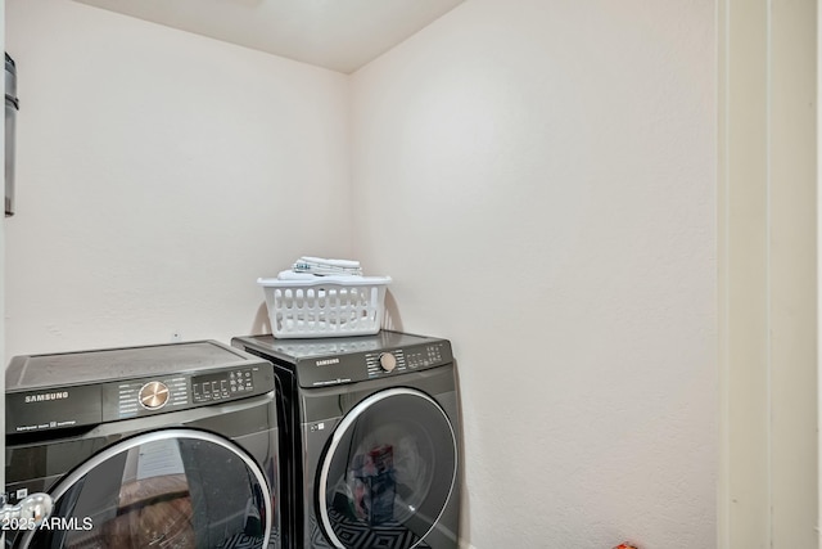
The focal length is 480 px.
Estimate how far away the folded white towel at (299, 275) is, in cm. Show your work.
Edge pixels: (277, 276), (320, 276)
Actual span ≈ 17.7 cm
Span in pixels = 320 - 277 = 43 px
Distance = focal length × actual span / span in pixels = 480 × 17.7 / 43 = 197.6 cm
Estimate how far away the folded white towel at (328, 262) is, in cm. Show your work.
Edge pixels: (296, 260), (360, 265)
Actual span ≈ 27.5 cm
Span in pixels = √((360 - 296)² + (265 - 260)²) = 64 px
Distance = focal length × actual span / span in pixels = 480 × 27.5 / 64 = 206.2 cm
